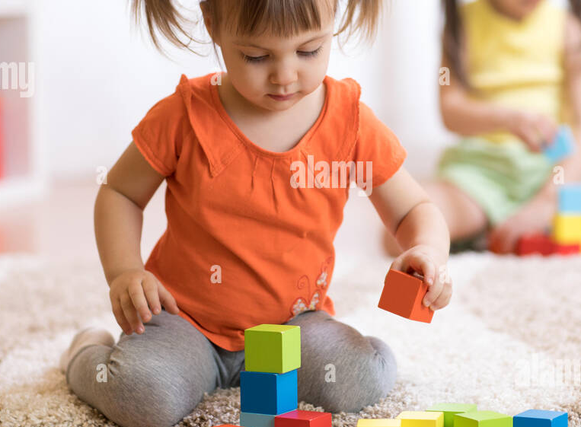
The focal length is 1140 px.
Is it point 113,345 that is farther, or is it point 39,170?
point 39,170

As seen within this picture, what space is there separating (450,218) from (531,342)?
26.4 inches

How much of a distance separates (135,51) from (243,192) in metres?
1.85

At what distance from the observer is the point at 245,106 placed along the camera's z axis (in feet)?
3.78

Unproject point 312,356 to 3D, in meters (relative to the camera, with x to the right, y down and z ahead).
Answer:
(0.02, 0.14, 1.10)

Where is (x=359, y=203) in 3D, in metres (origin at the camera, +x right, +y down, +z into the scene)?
(0.16, -0.02, 2.60)

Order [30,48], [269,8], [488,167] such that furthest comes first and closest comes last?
[30,48] > [488,167] > [269,8]

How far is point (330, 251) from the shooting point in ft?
3.93

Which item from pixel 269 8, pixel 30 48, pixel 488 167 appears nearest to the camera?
pixel 269 8

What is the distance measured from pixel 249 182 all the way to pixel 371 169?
0.12 m

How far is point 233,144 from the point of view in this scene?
1.13 meters

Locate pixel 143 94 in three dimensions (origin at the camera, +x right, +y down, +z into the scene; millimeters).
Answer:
(-373, -302, 2915)

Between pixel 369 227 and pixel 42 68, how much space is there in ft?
3.35

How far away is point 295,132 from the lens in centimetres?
115

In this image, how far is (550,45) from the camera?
2.08 metres

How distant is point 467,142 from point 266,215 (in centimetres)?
98

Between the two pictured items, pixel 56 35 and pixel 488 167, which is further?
pixel 56 35

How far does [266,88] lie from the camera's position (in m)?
1.07

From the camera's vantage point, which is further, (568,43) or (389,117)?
(389,117)

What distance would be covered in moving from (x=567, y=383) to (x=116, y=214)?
482 mm

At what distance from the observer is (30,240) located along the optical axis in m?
2.15

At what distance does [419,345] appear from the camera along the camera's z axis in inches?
51.2

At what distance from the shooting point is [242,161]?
3.71 feet
